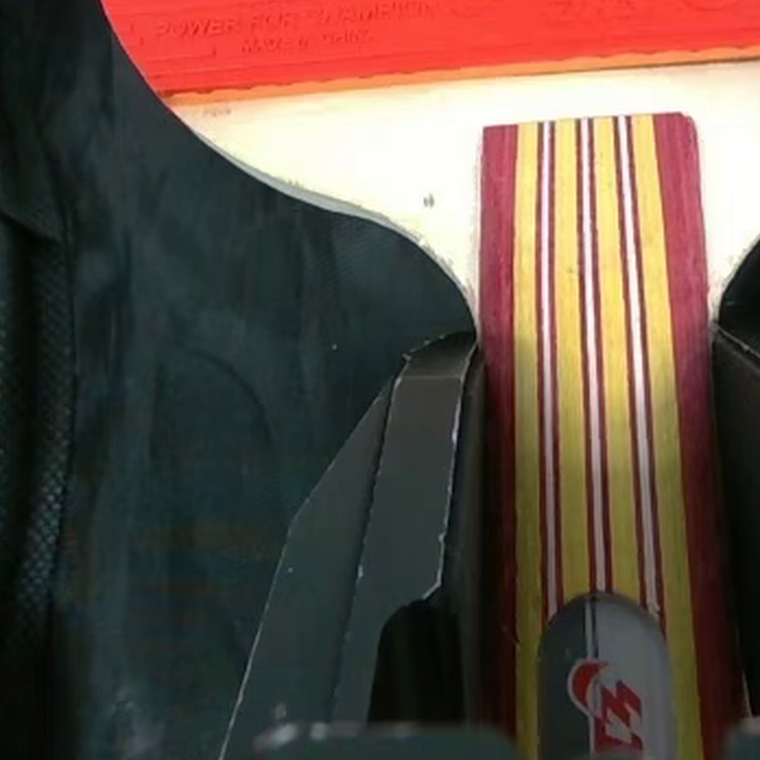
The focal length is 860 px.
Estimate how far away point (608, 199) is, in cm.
9.7
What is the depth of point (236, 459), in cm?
13.7
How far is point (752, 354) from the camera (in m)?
0.079
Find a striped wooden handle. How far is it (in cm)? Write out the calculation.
Location: (614, 658)
Edge pixels: (497, 463), (713, 448)
Span in pixels = sqrt((713 - 497)^2 + (463 - 448)^2) = 217 px
Actual span: about 2.1 cm
Distance = focal length * actual span / span in pixels = 860 * 2.1 / 217 = 8.3 cm
